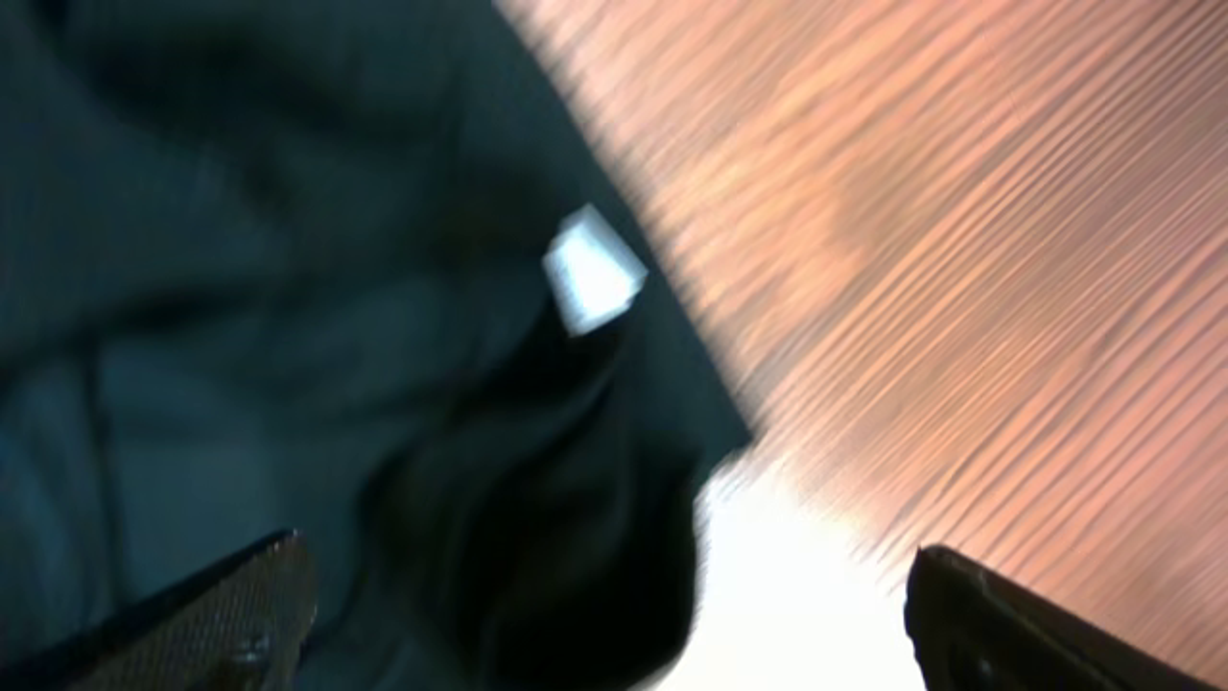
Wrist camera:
how wide the little white tag is, in metres? A rough figure will do.
Answer: 0.03
Depth reading at the little white tag, in metres? A rough figure will do.
Answer: 0.22
